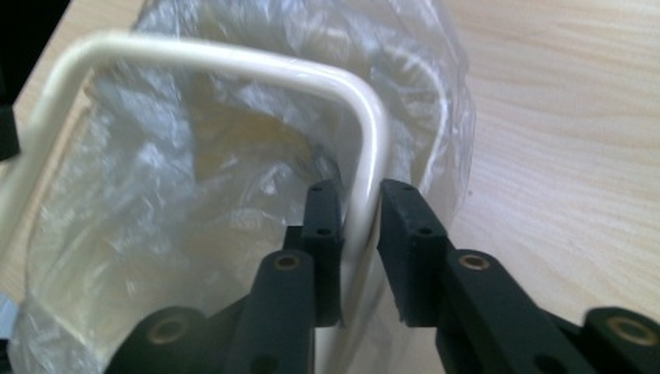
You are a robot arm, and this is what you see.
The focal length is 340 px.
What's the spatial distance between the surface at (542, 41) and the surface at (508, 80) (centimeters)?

About 3.8cm.

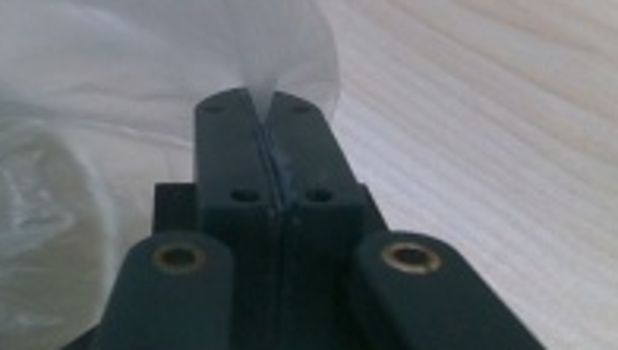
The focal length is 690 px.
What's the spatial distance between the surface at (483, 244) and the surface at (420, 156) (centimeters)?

About 3.5cm.

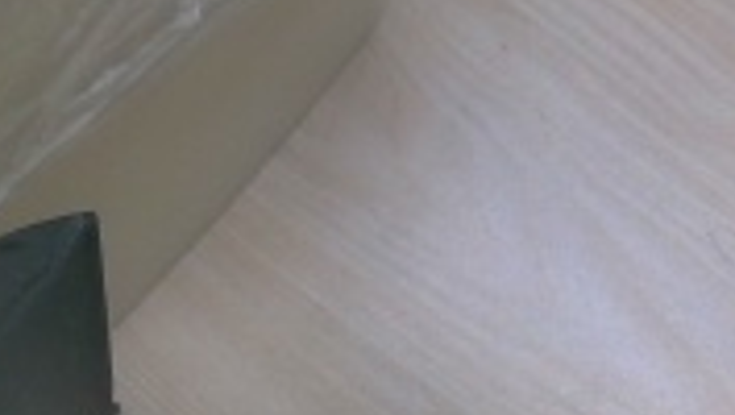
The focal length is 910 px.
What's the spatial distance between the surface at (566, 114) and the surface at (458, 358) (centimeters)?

About 6.8cm.

